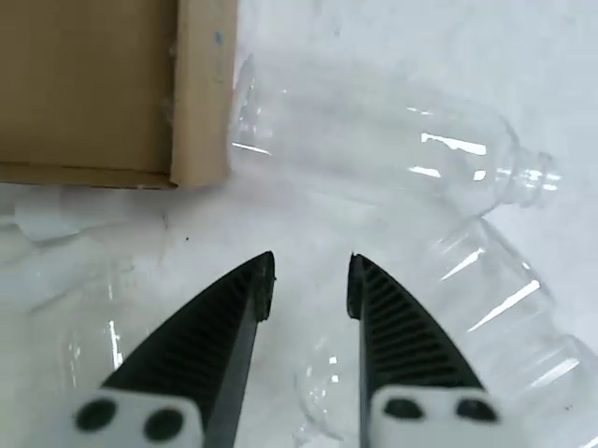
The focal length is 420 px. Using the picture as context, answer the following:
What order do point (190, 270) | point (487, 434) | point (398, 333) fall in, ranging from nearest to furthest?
point (487, 434) → point (398, 333) → point (190, 270)

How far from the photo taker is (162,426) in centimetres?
7.2

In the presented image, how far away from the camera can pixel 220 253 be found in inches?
7.42

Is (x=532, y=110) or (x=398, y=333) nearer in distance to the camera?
(x=398, y=333)

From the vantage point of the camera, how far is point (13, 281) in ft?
0.667

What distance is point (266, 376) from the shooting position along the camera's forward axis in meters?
0.194

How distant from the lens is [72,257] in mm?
197

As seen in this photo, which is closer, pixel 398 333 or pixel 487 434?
pixel 487 434

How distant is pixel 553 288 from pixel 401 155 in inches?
3.26

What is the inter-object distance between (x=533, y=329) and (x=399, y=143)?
0.314 feet

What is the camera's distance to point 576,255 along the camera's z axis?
17.1 cm

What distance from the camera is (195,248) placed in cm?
19.0

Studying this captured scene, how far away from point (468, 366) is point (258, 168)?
118 millimetres

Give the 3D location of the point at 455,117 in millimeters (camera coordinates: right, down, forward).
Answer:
(64, -40, 169)

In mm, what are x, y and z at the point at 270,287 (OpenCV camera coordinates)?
(-8, 23, 136)

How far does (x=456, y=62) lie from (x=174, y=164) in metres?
0.117

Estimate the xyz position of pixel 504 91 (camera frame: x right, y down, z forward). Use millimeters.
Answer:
(82, -49, 166)

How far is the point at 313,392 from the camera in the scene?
19.3 cm

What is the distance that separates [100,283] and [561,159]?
0.670 ft

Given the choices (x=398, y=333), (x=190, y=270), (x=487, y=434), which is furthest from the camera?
(x=190, y=270)

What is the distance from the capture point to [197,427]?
0.073 meters

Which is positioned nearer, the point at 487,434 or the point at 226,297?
the point at 487,434

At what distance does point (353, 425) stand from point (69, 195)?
161 mm
